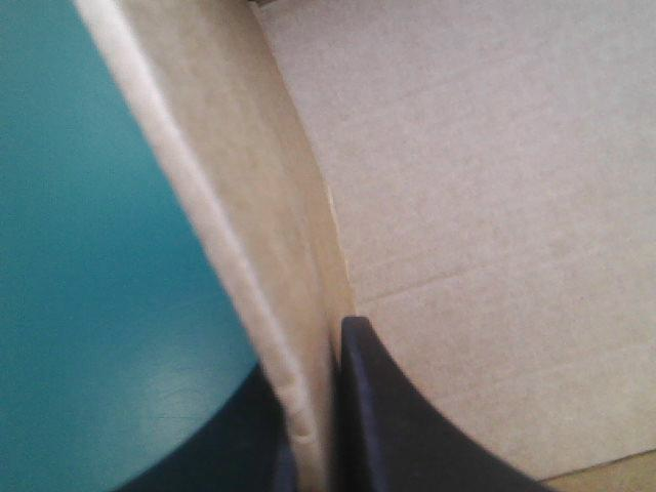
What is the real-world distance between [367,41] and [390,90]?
0.102 ft

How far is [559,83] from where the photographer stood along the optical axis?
0.875 feet

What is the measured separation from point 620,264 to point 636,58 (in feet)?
0.347

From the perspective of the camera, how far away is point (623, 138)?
26.1 cm

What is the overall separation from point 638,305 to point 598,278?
0.075 feet

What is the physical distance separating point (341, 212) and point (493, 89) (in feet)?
0.341

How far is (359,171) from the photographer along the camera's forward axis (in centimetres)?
27.8

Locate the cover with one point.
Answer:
(241,185)

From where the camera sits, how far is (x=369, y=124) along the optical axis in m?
0.280

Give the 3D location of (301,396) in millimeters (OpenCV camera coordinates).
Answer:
(-4, 29, 84)

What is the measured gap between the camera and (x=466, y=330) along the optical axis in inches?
10.47

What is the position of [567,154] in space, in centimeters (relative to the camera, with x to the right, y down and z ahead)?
(12.6, -3.4, 26.4)

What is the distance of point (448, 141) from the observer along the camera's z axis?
10.74 inches

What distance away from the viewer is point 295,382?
0.281 ft

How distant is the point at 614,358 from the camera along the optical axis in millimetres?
256
